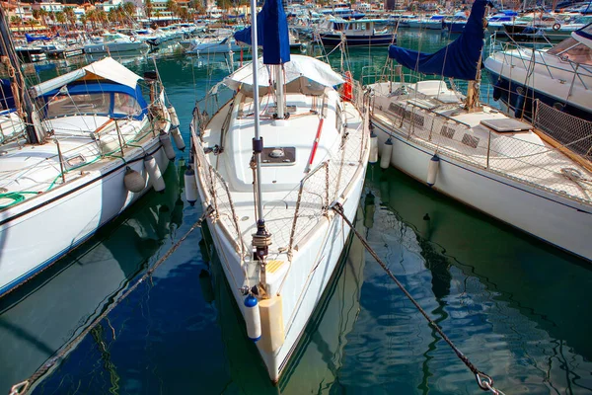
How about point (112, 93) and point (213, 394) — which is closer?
point (213, 394)

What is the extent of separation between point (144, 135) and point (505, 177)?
8614 mm

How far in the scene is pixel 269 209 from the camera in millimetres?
6254

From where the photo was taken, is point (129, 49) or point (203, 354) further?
point (129, 49)

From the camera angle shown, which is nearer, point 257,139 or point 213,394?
point 257,139

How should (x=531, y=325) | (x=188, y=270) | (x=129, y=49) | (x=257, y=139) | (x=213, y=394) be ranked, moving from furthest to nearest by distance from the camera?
(x=129, y=49), (x=188, y=270), (x=531, y=325), (x=213, y=394), (x=257, y=139)

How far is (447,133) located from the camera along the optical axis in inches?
415

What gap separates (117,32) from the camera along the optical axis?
47.2 m

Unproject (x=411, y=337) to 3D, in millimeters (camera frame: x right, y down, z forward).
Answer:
(1697, 2043, 6238)

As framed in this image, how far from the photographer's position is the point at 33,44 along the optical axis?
40.8 metres

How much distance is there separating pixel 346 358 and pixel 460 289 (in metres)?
2.66

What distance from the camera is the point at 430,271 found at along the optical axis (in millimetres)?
7875

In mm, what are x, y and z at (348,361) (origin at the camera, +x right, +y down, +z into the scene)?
(725, 2257, 5855)

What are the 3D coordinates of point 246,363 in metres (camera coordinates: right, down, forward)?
(-0.68, 2.27, 5.82)

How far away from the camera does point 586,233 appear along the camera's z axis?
7.47 metres

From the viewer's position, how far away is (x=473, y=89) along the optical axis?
10969mm

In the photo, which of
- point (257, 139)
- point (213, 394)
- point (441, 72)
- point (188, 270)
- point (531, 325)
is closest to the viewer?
point (257, 139)

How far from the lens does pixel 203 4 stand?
2675 inches

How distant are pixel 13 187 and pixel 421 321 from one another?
7.41 m

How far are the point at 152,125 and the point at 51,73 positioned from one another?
2699 cm

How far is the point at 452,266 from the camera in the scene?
8047 mm

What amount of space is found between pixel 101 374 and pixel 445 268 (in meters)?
5.96

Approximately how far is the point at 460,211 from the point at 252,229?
19.4 feet
